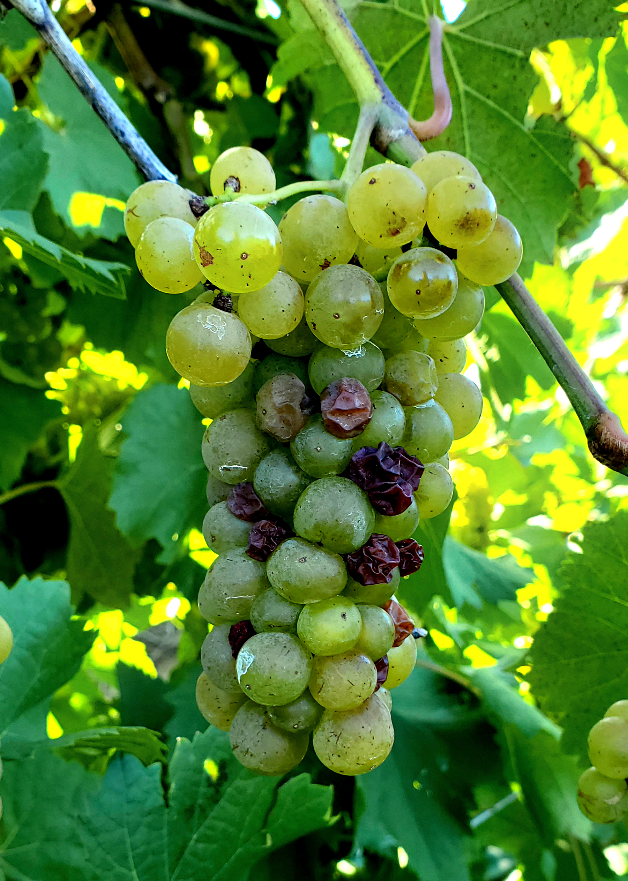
If you measured straight from the dried raisin-like berry at <387, 477> to the grape cluster at <319, 429> with a ruler, what would you get (inches)?
Answer: 0.6
the green grape at <237, 247> how wide
[inches]
Answer: 0.6
I'm about to grab the dried raisin-like berry at <387, 477>. How wide is it (inches)?
Answer: 0.6
